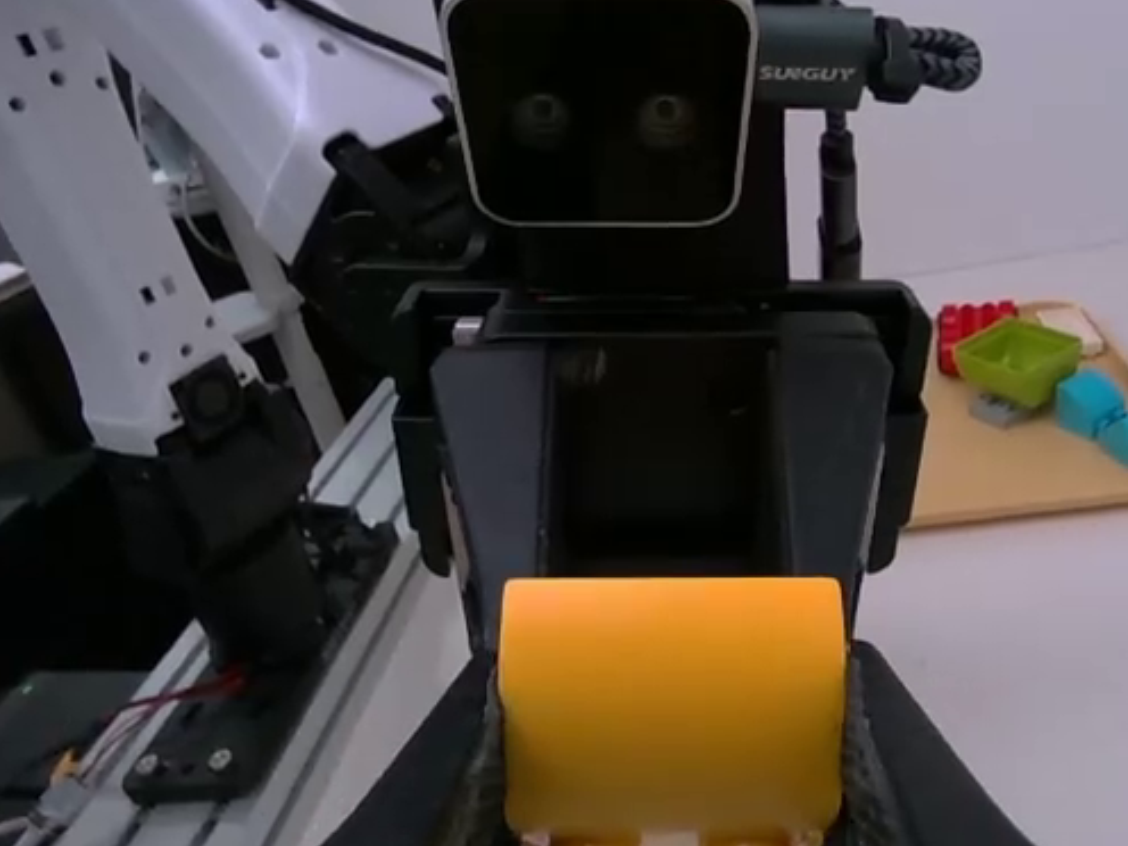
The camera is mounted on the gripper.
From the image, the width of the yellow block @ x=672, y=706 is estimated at 1.2 inches.
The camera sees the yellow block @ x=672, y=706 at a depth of 3.1 inches.
